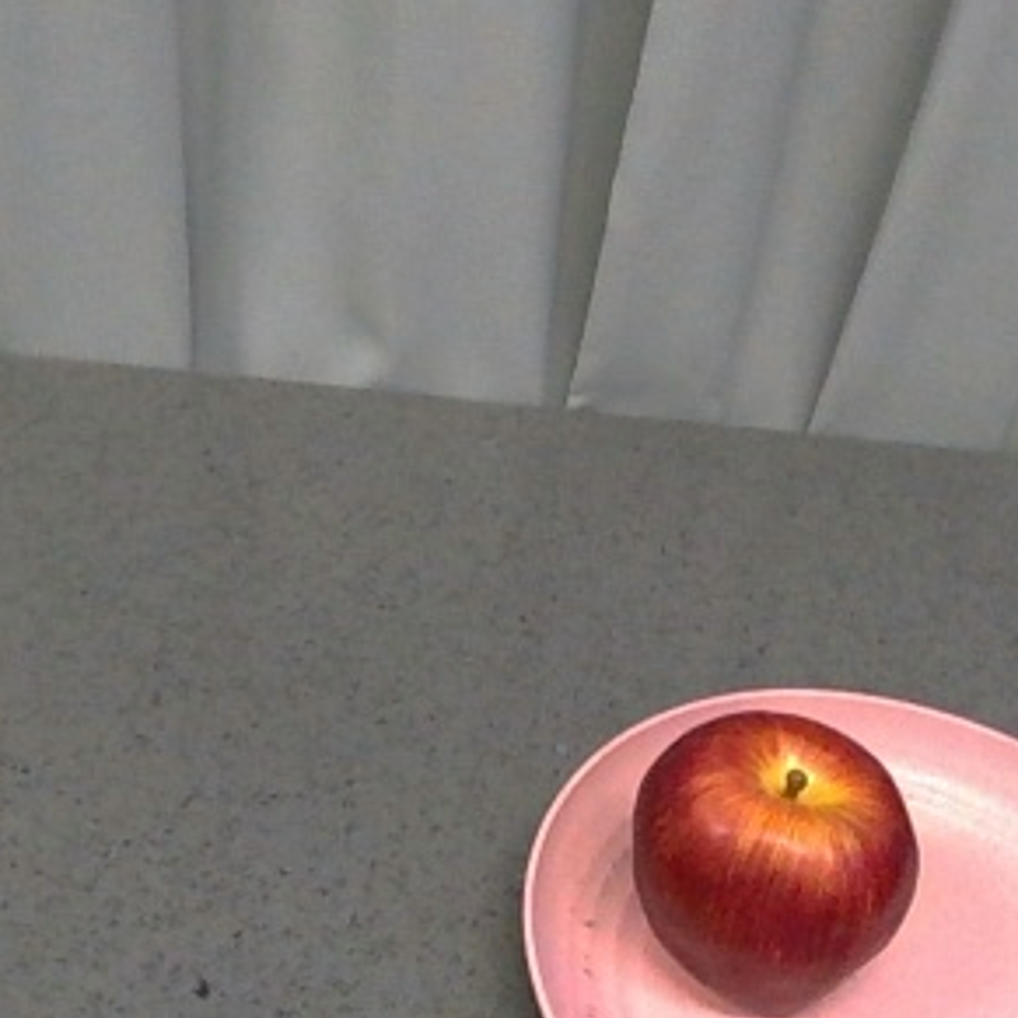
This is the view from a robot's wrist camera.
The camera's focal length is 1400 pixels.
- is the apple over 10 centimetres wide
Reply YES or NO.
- NO
